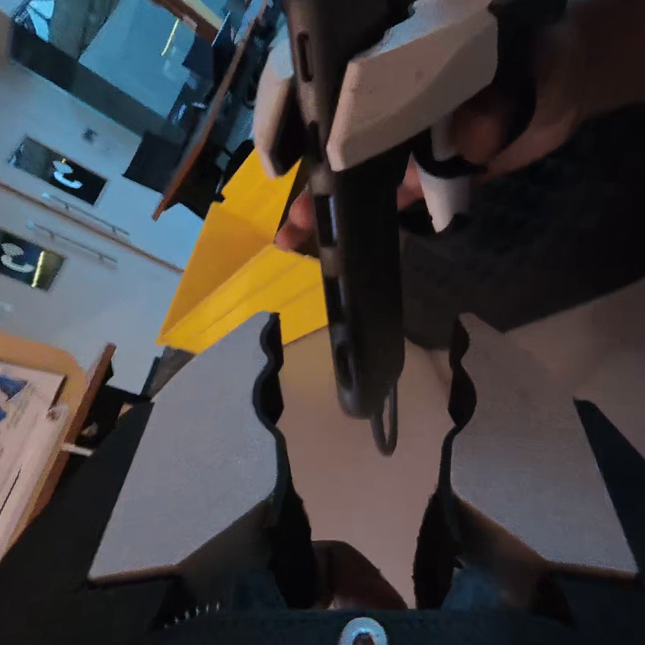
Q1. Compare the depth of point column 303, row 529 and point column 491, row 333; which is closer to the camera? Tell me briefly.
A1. The nearer one is point column 491, row 333.

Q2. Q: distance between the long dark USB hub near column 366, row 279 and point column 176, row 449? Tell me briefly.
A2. Just about 6.6 cm.

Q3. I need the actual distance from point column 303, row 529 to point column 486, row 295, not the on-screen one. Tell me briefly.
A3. I'd say 17.7 cm.

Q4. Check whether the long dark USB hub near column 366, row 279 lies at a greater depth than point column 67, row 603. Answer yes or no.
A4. Yes

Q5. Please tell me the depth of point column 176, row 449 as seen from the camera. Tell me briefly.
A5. That's 8.2 cm.

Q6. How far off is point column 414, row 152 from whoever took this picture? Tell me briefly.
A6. About 13.9 cm.

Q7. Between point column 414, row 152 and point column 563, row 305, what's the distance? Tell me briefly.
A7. It comes to 11.5 cm.

